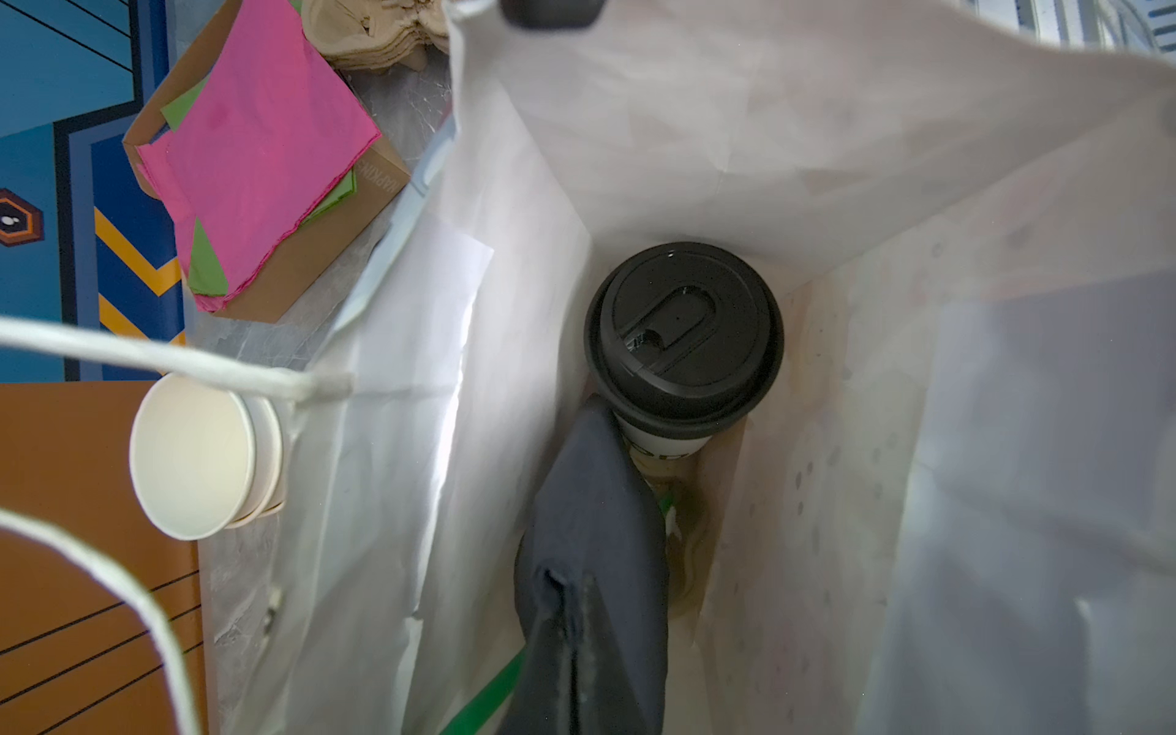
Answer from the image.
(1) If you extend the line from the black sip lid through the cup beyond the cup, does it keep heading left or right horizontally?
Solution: Left
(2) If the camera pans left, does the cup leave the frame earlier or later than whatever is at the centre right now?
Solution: Later
